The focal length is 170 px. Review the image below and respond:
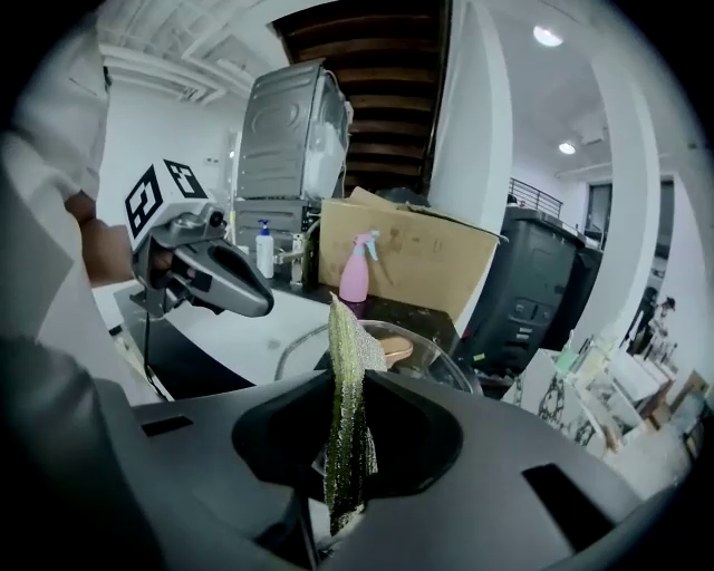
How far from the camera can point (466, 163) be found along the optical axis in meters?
0.713

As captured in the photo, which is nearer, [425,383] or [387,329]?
[425,383]

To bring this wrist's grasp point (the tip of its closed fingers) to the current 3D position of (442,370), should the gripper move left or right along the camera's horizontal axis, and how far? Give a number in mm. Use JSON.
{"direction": "right", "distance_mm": 170}

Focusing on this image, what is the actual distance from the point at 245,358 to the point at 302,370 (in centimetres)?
10.2

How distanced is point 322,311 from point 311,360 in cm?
18.6

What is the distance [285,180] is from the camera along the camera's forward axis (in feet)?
2.420

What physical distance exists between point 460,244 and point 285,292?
528 mm

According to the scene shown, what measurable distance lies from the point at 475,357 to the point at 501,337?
0.613ft

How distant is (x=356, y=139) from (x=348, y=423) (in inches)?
95.34

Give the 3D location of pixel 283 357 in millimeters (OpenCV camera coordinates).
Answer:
(-116, 116, 250)

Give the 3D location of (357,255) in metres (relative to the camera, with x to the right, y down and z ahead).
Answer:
(0.007, -0.084, 0.464)

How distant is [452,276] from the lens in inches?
17.85

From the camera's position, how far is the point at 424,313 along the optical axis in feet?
1.584

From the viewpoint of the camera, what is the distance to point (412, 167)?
1.792 meters

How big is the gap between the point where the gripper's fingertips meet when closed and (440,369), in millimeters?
262

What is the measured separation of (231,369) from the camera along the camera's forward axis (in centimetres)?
21.0

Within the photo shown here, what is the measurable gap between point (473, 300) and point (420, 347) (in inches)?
19.47

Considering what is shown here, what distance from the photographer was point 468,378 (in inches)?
10.00

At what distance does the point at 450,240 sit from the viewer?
409mm

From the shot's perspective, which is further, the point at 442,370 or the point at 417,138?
the point at 417,138

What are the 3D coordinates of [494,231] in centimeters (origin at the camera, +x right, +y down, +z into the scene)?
(56.8, -22.3, 55.2)

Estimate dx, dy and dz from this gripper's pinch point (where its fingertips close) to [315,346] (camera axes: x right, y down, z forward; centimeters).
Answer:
(-6.7, 5.8, 19.0)

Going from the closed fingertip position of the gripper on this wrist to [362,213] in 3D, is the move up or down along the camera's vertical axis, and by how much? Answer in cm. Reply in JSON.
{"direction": "up", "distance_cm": 25.6}

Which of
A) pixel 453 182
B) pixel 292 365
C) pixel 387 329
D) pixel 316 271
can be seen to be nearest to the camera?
pixel 292 365

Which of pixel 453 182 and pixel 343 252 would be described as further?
pixel 453 182

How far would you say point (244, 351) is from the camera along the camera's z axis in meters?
0.255

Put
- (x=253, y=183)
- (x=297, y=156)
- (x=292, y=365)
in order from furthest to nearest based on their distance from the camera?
(x=253, y=183), (x=297, y=156), (x=292, y=365)
